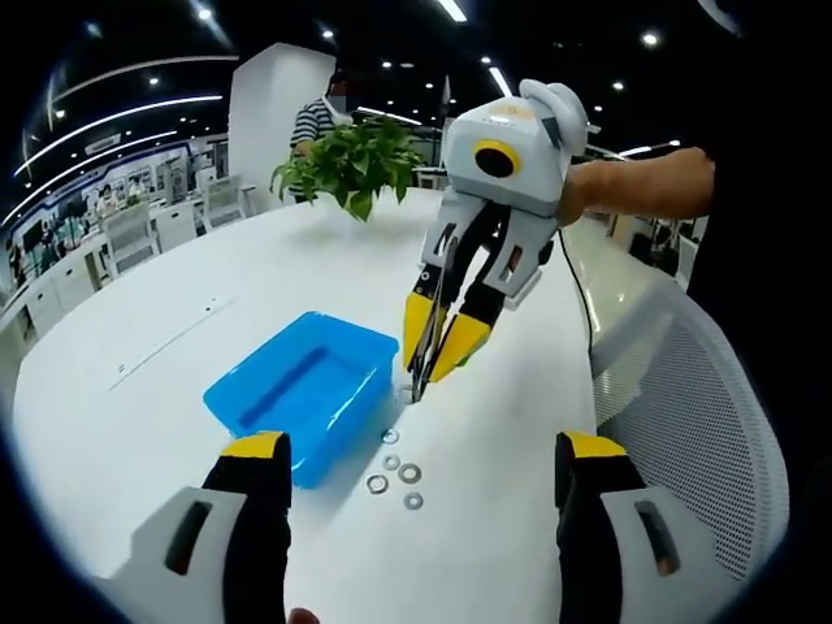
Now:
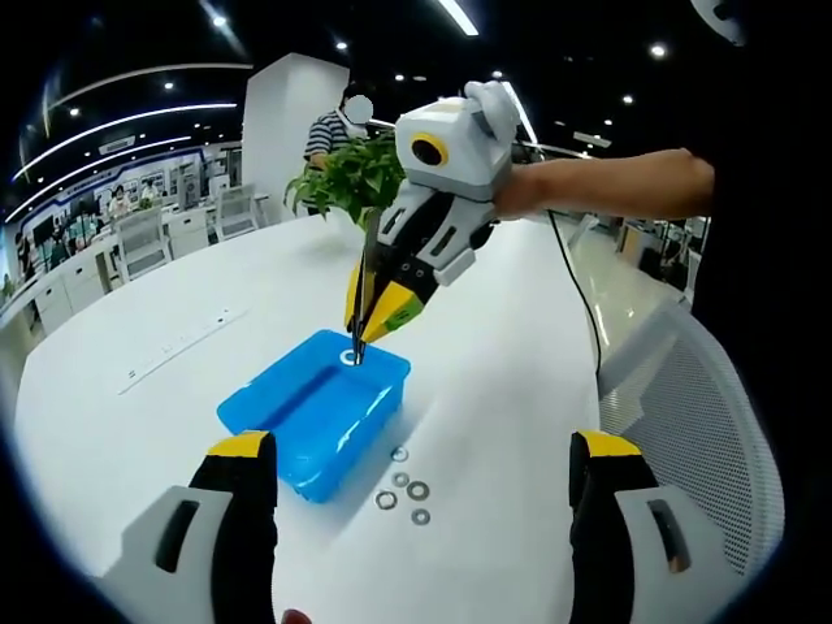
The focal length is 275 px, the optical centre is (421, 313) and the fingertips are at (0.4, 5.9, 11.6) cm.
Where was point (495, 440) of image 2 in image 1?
[487, 421]
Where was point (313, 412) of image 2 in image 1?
[303, 396]
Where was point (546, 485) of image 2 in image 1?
[539, 470]
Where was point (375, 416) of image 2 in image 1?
[363, 398]
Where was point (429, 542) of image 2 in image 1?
[422, 529]
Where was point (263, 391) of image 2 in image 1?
[249, 376]
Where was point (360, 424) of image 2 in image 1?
[349, 406]
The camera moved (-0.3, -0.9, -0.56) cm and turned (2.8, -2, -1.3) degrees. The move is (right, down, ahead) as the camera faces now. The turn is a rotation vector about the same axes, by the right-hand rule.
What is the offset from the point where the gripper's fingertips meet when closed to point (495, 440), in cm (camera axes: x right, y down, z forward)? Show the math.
Same point in image 1: (487, 421)
Lens distortion: small
With the camera's turn undone = (487, 421) rotated by (-2.8, 2, 1.3) degrees = (496, 440)
Parallax in x = 496 - 495 = 1 px, too small to triangulate
Estimated depth ~ 25.5 cm
Right of the camera ~ 7.7 cm
Down from the camera ~ 13.0 cm
Offset = (right, down, depth) - fingertips = (7.7, 13.0, 25.5) - (0.4, 5.9, 11.6) = (7.3, 7.1, 13.9) cm
Between the fingers? no
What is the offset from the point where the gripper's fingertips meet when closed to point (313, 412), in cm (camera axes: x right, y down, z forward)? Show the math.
Same point in image 1: (303, 396)
Lens distortion: small
With the camera's turn undone = (303, 396) rotated by (-2.8, 2, 1.3) degrees = (310, 407)
Parallax in y = 407 - 412 = -5 px, too small to triangulate
Estimated depth ~ 26.3 cm
Right of the camera ~ -11.4 cm
Down from the camera ~ 10.5 cm
Offset = (right, down, depth) - fingertips = (-11.4, 10.5, 26.3) - (0.4, 5.9, 11.6) = (-11.8, 4.6, 14.7) cm
Between the fingers? no
